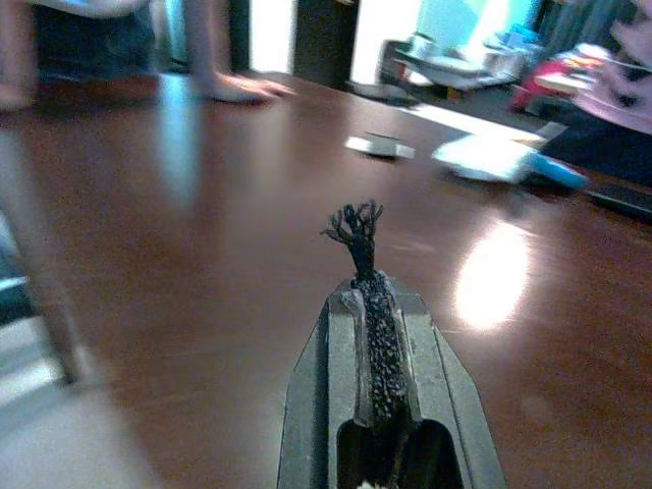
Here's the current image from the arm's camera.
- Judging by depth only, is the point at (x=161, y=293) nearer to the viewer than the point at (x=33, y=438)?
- Nope.
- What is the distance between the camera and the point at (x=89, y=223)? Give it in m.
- 0.337 m.
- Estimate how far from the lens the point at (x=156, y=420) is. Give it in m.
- 0.189 m.
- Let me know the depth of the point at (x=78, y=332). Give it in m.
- 0.231 m.
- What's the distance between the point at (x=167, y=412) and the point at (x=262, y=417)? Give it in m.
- 0.045 m.
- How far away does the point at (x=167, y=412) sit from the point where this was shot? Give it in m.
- 0.193 m.
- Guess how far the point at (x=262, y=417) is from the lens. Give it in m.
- 0.197 m.
